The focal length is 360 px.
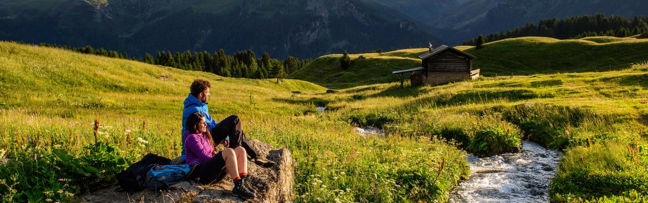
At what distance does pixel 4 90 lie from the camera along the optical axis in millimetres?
18914

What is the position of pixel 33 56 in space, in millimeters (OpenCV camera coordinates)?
(-21269, -3291, 26490)

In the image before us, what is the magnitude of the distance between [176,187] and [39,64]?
25.7 m

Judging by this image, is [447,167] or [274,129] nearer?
[447,167]

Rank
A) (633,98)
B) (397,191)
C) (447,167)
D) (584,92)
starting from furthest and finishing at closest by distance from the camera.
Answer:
(584,92) → (633,98) → (447,167) → (397,191)

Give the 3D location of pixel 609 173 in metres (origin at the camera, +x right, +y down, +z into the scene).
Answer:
(6.56, 1.65, 8.49)

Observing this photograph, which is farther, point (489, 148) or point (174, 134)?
point (489, 148)

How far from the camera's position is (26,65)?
23.4 m

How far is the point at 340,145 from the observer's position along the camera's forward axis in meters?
11.0

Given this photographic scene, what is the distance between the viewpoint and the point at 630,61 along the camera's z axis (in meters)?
53.7

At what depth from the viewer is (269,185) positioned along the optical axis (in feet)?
18.8

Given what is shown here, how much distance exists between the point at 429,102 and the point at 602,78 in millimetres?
12768

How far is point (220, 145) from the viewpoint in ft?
25.2

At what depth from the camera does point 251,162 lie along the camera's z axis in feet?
21.8

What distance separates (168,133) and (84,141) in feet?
8.18

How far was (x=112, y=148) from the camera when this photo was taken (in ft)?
19.2

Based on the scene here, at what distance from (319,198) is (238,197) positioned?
163cm

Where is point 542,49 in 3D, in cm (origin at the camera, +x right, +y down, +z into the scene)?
(4172, -991, 6991)

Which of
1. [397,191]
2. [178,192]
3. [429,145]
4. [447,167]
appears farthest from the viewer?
[429,145]

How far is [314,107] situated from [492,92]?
1297 centimetres

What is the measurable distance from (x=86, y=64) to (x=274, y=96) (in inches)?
634

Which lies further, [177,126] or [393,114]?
[393,114]

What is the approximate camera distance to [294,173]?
7.63 meters
